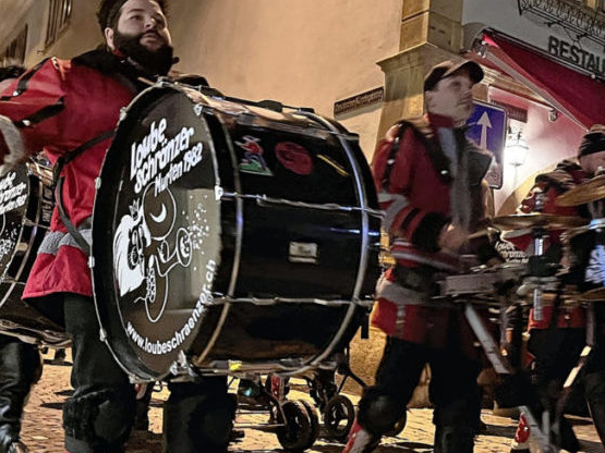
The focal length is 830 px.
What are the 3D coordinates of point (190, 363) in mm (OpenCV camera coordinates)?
(-301, 370, 2259)

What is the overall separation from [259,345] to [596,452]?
14.7ft

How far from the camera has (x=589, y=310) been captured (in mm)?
3395

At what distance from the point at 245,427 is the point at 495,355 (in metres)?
3.09

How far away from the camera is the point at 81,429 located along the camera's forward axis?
264 centimetres

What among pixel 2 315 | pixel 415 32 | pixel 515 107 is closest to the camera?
pixel 2 315

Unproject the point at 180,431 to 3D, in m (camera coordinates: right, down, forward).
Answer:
(-0.40, 0.68, 2.76)

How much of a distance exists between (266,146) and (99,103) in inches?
30.7

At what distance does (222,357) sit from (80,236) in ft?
2.63

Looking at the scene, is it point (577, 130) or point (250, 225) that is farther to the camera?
point (577, 130)

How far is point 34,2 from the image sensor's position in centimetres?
2623

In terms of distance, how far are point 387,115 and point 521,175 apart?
260cm

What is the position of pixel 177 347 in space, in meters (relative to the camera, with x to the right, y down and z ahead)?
(-0.34, 0.34, 2.31)

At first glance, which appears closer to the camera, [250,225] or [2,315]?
[250,225]

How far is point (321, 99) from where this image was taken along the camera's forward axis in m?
10.7

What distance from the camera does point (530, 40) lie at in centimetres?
993

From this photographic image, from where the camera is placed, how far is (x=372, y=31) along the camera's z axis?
10.00 meters

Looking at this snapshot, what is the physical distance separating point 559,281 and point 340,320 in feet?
2.69

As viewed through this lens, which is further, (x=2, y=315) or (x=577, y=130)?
(x=577, y=130)

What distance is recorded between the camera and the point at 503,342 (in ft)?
10.3

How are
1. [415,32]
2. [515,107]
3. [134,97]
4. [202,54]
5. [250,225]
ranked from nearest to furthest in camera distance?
1. [250,225]
2. [134,97]
3. [415,32]
4. [515,107]
5. [202,54]

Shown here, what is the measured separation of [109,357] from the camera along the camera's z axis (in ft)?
8.82

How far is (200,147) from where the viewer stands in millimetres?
2396
